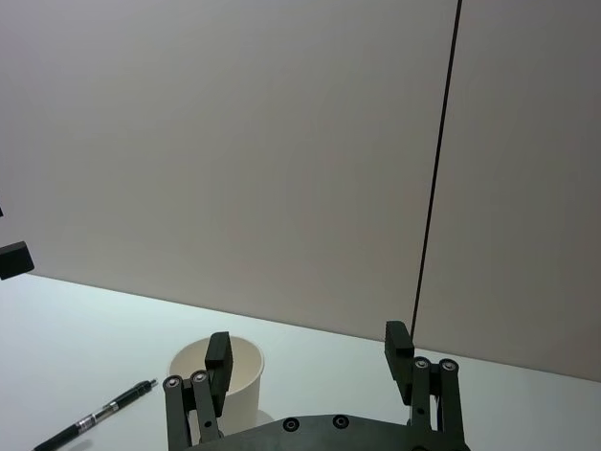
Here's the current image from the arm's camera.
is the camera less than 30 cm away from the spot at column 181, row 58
no
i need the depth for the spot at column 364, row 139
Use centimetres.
48.6 cm
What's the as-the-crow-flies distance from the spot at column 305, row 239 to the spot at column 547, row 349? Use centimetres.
36.5 cm
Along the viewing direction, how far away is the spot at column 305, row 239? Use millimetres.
558 mm
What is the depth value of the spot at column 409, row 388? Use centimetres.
13.9 cm
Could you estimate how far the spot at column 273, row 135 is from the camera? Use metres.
0.518 m
